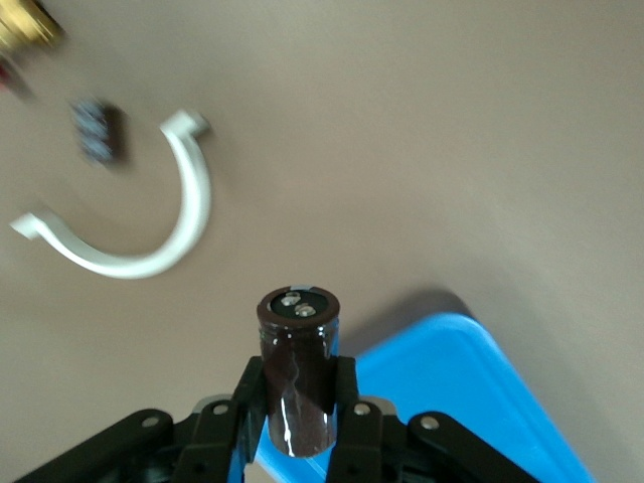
- the spot at column 121, row 431 or the white curved plastic clip seen at column 157, row 262 nearer to camera
Answer in a sentence.
- Weighing the spot at column 121, row 431 against the white curved plastic clip seen at column 157, row 262 for camera distance, the nearer is the spot at column 121, row 431.
- Measure the straight-line distance from the white curved plastic clip seen at column 157, row 262 to the dark brown cylindrical electrolytic capacitor seen at column 299, row 368. Report lengths in m. A rough figure will do. Answer in a sentence.
- As the crow flies, the white curved plastic clip seen at column 157, row 262 to the dark brown cylindrical electrolytic capacitor seen at column 299, row 368 is 0.25 m.
- Distance between the spot at column 90, row 296 and the spot at column 506, row 32 please
Report lengths in m. A rough figure will do. Answer in a sentence.
- The distance separating the spot at column 90, row 296 and the spot at column 506, row 32 is roughly 0.44 m.
- which of the spot at column 186, row 134 and the dark brown cylindrical electrolytic capacitor seen at column 299, row 368 does the camera see from farther away
Answer in a sentence.
- Given the spot at column 186, row 134 and the dark brown cylindrical electrolytic capacitor seen at column 299, row 368, the farther one from the lens is the spot at column 186, row 134.
- What distance separates the spot at column 506, row 32 from the camera, in m? A rough figure will do. Answer in a sentence.
- The spot at column 506, row 32 appears at a camera distance of 0.28 m.
- From the camera, how far is the spot at column 560, row 214, in m? A rough figure will do. Answer in a sentence.
- From the viewpoint of this photo, the spot at column 560, row 214 is 0.32 m away.
